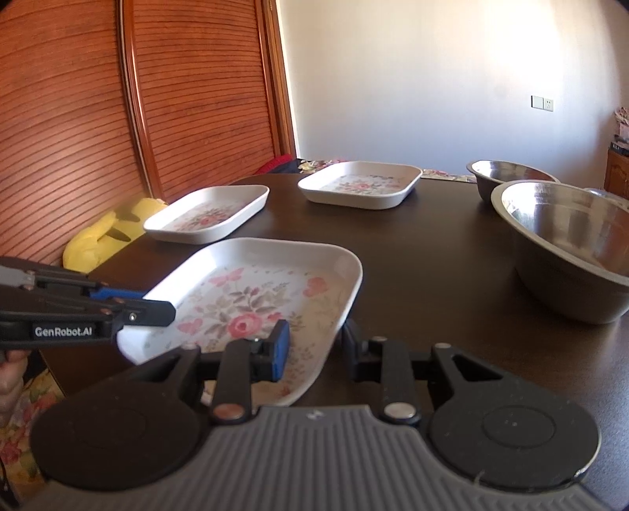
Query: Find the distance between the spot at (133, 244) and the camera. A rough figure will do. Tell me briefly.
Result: Roughly 0.34 m from the viewpoint.
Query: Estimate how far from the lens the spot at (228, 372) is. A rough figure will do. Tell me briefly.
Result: That's 0.07 m.
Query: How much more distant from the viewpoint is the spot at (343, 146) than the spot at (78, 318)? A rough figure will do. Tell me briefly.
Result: 2.09 m, approximately.
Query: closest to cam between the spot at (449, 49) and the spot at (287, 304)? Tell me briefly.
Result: The closer one is the spot at (287, 304).
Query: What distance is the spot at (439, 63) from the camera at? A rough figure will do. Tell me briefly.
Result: It's 1.53 m away.
